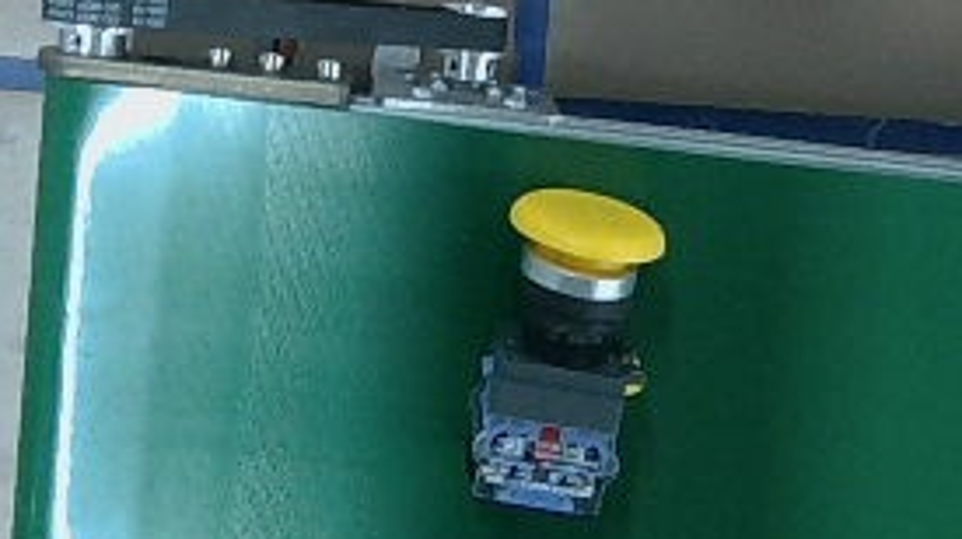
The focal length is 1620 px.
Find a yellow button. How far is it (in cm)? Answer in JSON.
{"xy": [582, 229], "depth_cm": 40.6}
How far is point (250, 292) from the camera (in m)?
0.423
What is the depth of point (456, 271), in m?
0.422
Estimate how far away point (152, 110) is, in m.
0.415
